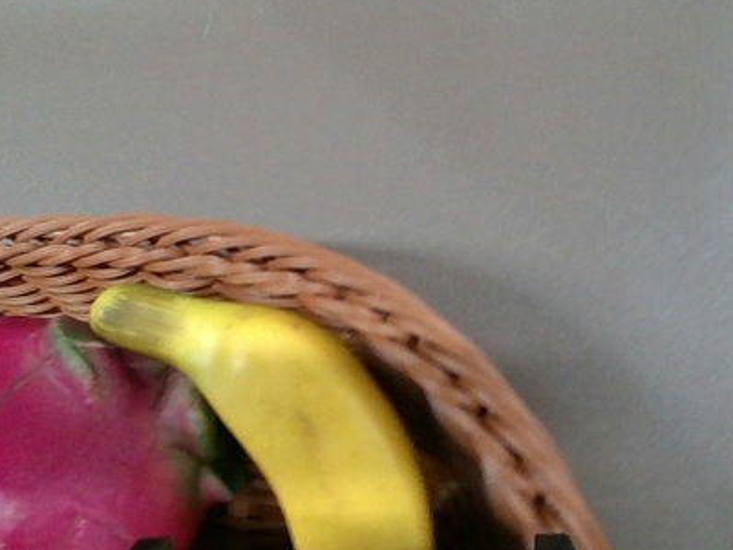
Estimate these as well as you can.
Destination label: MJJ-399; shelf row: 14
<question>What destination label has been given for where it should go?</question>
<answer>MJJ-399</answer>
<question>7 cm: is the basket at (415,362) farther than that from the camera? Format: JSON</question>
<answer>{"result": true}</answer>
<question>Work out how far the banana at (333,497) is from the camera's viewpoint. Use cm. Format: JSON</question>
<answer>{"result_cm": 17.4}</answer>
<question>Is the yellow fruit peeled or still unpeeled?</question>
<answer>Still unpeeled</answer>
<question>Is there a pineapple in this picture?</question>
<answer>No, there isn't.</answer>
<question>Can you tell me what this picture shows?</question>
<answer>A yellow banana and a pink dragon fruit, possibly artificial, sit in a brown woven basket on a plain grey surface.</answer>
